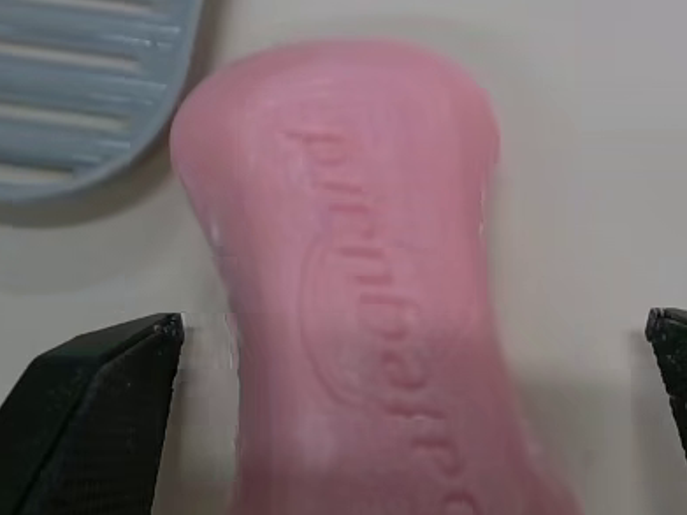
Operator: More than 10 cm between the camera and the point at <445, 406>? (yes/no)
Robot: No
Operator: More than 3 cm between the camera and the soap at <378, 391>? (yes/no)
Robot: Yes
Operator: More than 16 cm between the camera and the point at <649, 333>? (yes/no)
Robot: No
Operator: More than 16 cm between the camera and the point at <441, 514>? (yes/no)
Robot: No
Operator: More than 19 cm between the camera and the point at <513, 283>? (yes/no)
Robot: No
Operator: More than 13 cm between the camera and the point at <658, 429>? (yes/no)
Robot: No
